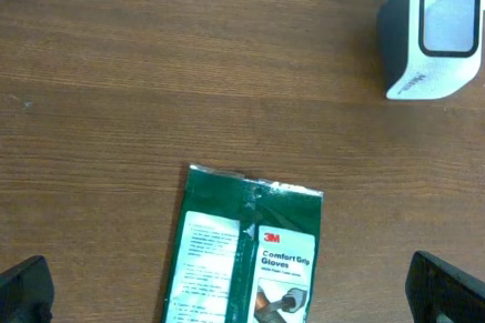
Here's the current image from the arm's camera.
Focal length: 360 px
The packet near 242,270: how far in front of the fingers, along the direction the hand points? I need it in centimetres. approx. 18.0 cm
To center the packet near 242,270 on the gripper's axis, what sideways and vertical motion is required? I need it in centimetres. 1.0 cm to the right, 17.8 cm down
